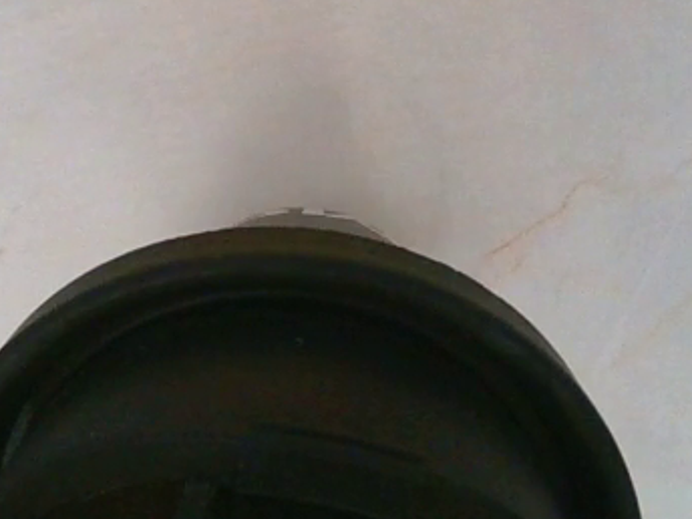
**Report the depth value at the point at (81, 232). A rough figure will do.**
204mm.

**Report the depth value at the point at (167, 139). A rough figure will do.**
202mm.

**Report the depth value at the point at (5, 371). A rough figure will do.**
81mm.

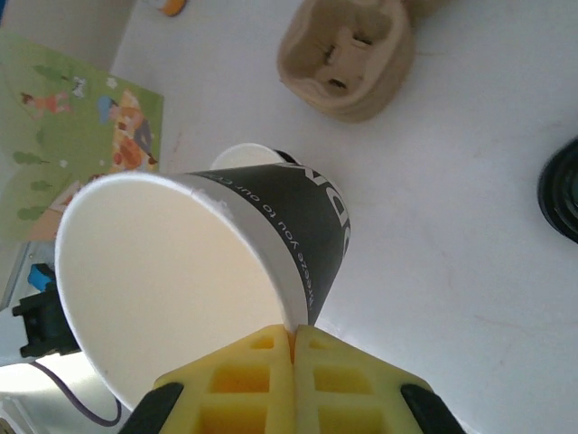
**Report the depth value at the point at (125, 106). A rough figure will do.**
469mm.

**Report the depth value at the point at (153, 297). A rough figure will do.**
143mm.

**Report the depth value at the point at (69, 51). A rough figure will do.**
551mm.

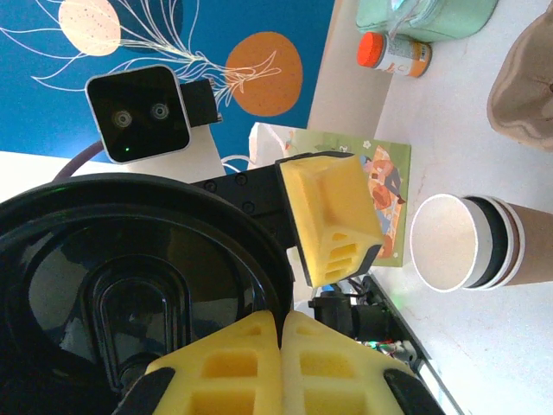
**Report the depth value at the point at (205, 83). A rough figure will do.**
173mm.

**Report the depth value at the point at (287, 103). A rough figure will do.**
712mm.

**Report the depth value at the point at (190, 49). A rough figure will do.**
638mm.

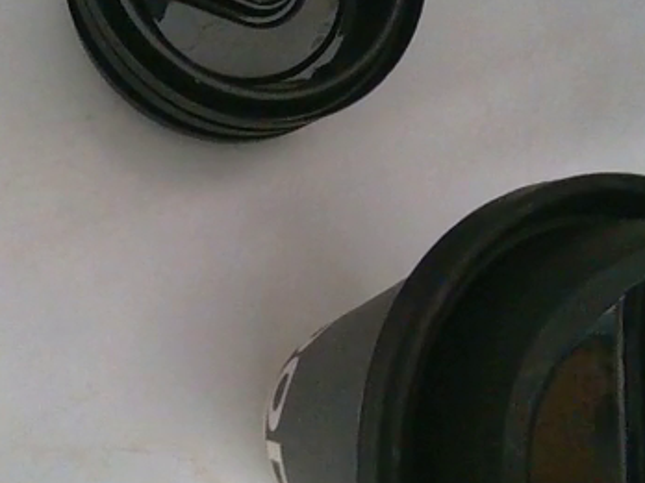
**Report the depth value at the point at (199, 97). A rough figure will do.**
171mm.

**Report the depth value at the point at (271, 169). A rough figure will do.**
225mm.

**Report the depth value at the point at (160, 376). A rough figure will do.**
206mm.

